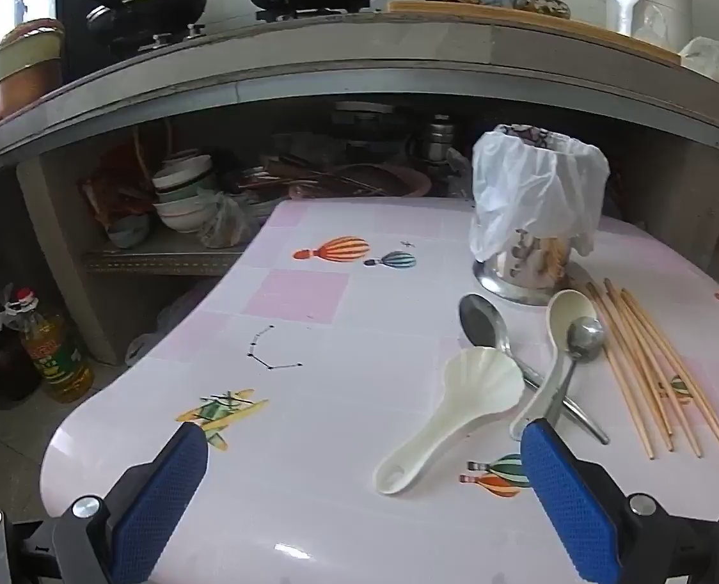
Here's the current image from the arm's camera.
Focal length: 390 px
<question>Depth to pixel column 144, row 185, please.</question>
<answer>99.9 cm</answer>
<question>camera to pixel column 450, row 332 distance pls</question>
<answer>35.5 cm</answer>
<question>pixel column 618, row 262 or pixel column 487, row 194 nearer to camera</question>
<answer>pixel column 487, row 194</answer>
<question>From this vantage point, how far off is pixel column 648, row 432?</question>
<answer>23.6 cm</answer>
